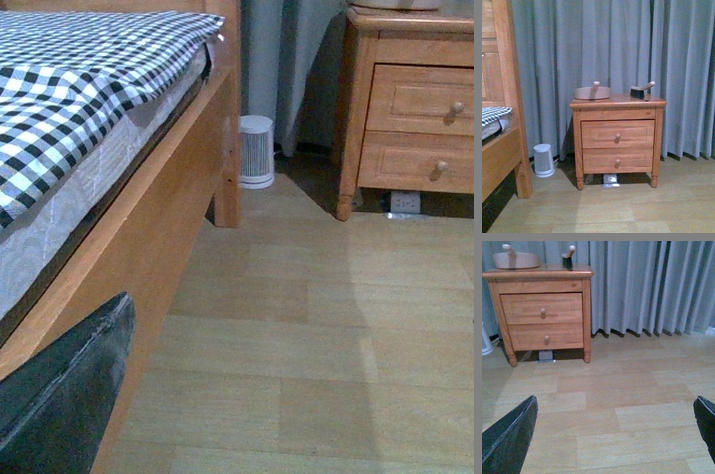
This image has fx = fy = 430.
Query: By how much should the gripper move forward to bring its tips level with the black-and-white checked sheet located at (19,98)? No need to be exact.
Result: ~282 millimetres
Query: left or right for the black-and-white checked sheet located at (19,98)
Result: left
